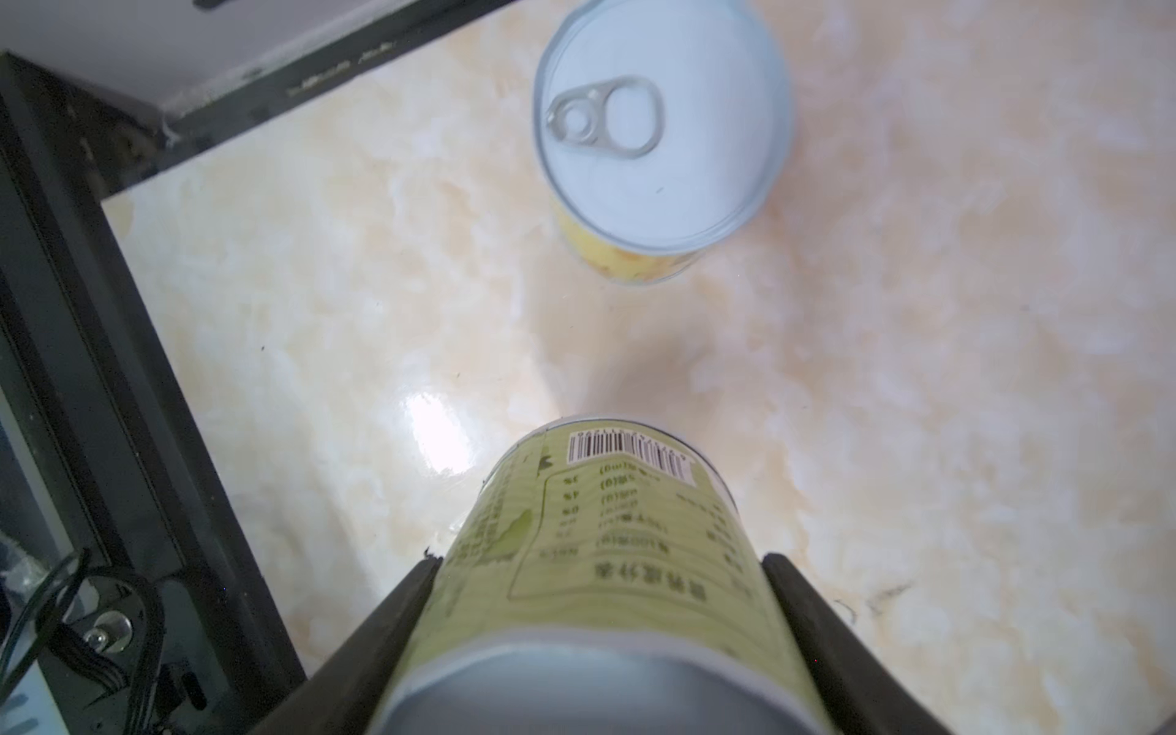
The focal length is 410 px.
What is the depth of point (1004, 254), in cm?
18.0
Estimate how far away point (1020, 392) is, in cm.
18.1
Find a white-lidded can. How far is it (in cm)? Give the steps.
Location: (663, 95)
Edges: (536, 141), (791, 141)
Size in pixels = 791 - 536 = 255 px
Actual size ~ 7.3 cm
Distance from the camera = focal length * actual size / size in pixels = 410 * 7.3 / 255 = 11.7 cm
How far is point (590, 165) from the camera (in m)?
0.118
